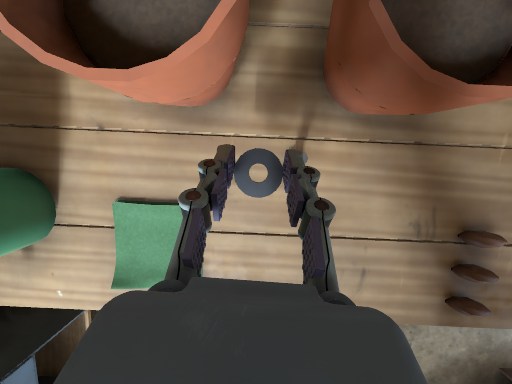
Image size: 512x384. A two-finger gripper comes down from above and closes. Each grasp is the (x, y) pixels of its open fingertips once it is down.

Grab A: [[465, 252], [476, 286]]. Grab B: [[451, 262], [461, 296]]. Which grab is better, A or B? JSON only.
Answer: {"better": "A", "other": "slips"}

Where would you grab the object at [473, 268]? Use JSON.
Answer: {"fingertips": [[468, 285], [469, 255]]}

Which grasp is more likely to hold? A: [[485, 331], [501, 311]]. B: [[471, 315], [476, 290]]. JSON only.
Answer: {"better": "B", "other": "misses"}

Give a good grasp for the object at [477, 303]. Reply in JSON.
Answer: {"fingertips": [[461, 317], [463, 288]]}

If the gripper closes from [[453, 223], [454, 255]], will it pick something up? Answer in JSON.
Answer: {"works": false, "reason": "misses"}

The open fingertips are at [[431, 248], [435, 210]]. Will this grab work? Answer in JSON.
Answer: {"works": false, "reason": "misses"}

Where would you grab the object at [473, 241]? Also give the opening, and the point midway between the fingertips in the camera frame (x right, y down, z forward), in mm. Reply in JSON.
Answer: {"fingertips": [[476, 252], [477, 220]], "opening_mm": 41, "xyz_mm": [272, 55, 233]}

